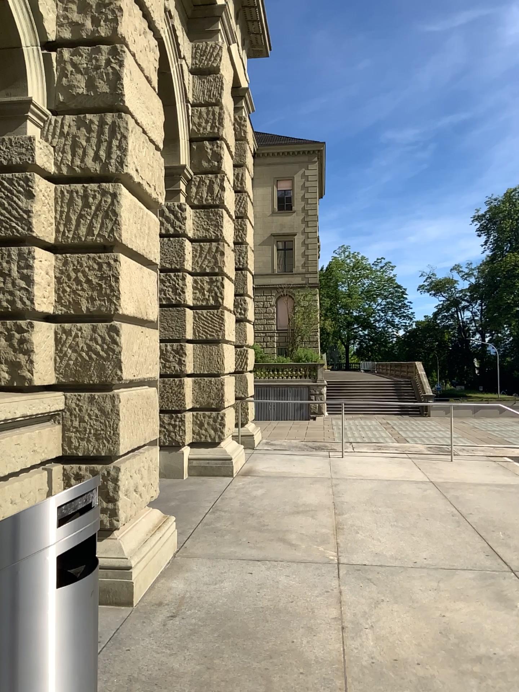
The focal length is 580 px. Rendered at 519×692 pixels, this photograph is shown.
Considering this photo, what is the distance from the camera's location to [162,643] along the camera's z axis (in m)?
3.36

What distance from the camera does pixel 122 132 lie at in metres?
4.22

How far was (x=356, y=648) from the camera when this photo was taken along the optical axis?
10.8 feet

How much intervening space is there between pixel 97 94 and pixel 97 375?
207 cm

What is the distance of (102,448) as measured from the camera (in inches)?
162

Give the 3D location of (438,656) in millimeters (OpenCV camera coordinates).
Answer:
(997, 1768, 3195)

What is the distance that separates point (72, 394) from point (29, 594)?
258cm

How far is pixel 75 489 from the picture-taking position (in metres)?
2.20

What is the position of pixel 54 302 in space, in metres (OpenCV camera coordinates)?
(-1.46, -0.26, 4.12)

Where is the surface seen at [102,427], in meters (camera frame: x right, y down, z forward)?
(-1.11, 0.63, 4.10)

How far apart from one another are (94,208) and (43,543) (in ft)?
9.83

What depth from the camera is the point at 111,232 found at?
420 cm

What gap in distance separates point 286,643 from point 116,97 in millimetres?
3845

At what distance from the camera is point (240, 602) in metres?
3.83

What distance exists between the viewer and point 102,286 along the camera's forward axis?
13.7 feet

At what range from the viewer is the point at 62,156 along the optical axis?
4203 millimetres
